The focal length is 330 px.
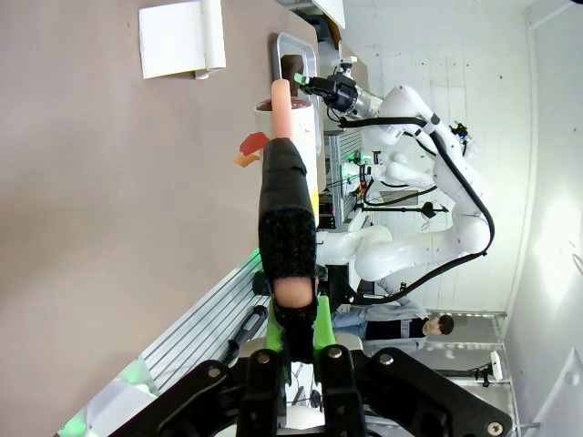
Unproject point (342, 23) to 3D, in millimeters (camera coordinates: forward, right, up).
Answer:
(1485, 239, 1125)

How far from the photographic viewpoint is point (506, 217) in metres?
3.507

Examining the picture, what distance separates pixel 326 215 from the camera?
232.0 centimetres

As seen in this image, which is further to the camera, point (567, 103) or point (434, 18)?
point (434, 18)

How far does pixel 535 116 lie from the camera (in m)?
3.004

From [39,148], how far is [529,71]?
14.378ft

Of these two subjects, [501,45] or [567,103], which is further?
[501,45]

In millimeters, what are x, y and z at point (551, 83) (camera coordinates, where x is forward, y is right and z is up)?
(2515, 2737, 1643)

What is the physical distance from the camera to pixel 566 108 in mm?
2302

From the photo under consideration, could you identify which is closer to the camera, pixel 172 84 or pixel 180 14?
pixel 180 14

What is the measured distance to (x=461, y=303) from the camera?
161.06 inches

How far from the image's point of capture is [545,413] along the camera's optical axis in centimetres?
218.6

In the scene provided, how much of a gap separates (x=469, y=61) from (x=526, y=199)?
5.915 feet

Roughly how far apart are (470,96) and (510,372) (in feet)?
11.124

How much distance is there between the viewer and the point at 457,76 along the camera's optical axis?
325.3 centimetres

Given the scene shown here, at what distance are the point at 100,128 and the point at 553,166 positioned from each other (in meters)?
3.839

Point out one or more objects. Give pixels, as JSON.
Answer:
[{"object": "lint roller", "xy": [287, 209]}]

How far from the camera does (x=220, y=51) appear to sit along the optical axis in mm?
374
